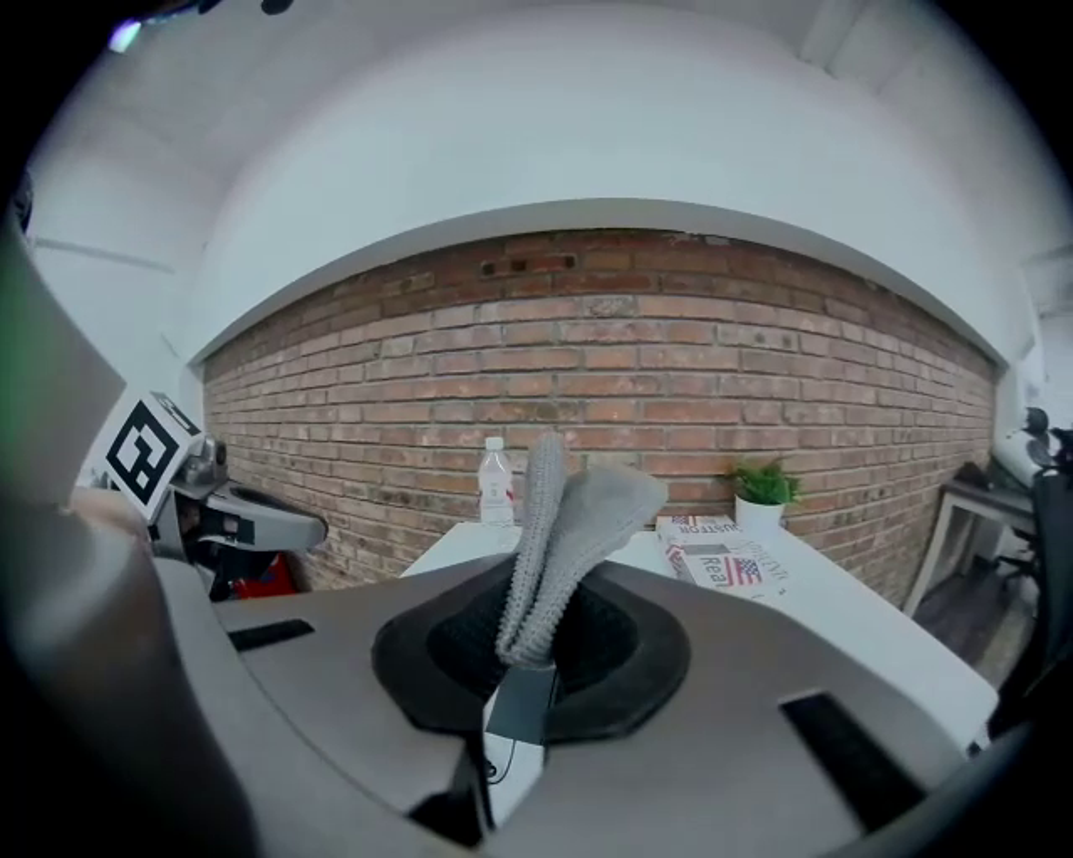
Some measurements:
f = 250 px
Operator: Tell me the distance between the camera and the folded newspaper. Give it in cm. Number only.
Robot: 36.9
